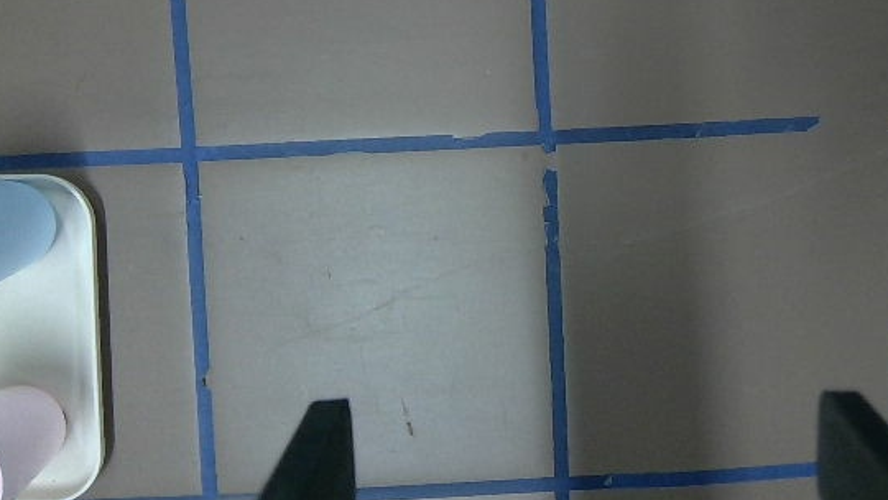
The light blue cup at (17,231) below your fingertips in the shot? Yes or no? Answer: No.
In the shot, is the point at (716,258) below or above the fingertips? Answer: Above.
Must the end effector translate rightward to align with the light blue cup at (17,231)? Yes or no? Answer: No.
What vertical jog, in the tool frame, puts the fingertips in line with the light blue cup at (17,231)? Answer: Down 0.032 m.
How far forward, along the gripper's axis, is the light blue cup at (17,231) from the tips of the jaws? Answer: Approximately 0.295 m.
